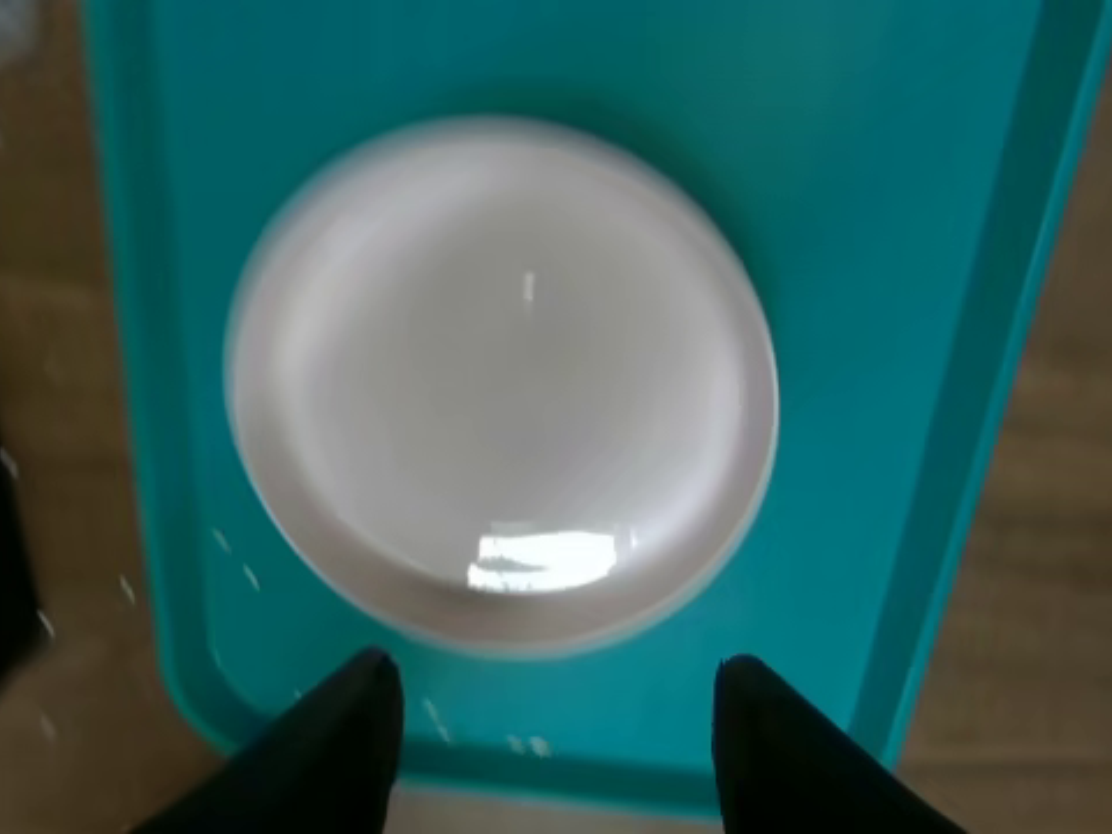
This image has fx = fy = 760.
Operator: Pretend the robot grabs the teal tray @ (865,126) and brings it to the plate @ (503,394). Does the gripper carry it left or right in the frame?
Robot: Left
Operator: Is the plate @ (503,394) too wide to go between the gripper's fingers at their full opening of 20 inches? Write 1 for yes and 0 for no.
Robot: 0
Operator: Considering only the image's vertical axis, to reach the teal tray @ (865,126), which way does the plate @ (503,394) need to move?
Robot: Up
